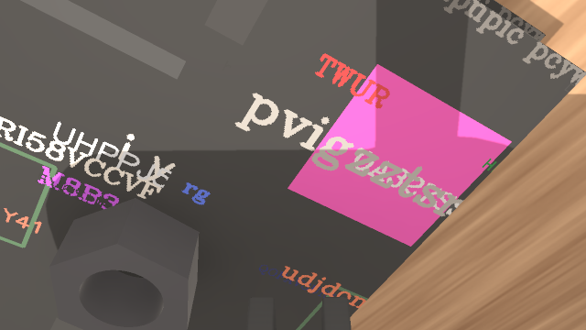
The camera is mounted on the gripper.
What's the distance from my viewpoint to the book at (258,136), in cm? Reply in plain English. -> The distance from the camera to the book at (258,136) is 12.3 cm.
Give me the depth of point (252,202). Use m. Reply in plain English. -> Point (252,202) has a depth from the camera of 0.134 m.
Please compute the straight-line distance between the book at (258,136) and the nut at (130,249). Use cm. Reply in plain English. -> The distance separating the book at (258,136) and the nut at (130,249) is roughly 3.9 cm.
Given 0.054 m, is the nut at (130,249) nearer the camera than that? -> no
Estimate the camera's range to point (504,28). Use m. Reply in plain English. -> The distance between the lens and point (504,28) is 0.109 m.
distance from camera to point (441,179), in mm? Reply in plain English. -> Along the camera's viewing axis, point (441,179) is 130 mm out.
